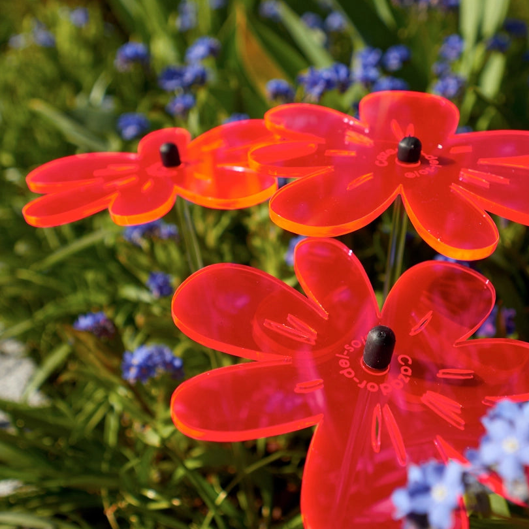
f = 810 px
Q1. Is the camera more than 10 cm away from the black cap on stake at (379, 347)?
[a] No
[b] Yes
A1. [b] Yes

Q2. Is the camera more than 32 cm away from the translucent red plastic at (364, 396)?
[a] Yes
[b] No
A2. [b] No

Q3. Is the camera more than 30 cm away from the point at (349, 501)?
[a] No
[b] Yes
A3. [a] No

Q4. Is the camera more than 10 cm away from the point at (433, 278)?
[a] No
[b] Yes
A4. [b] Yes

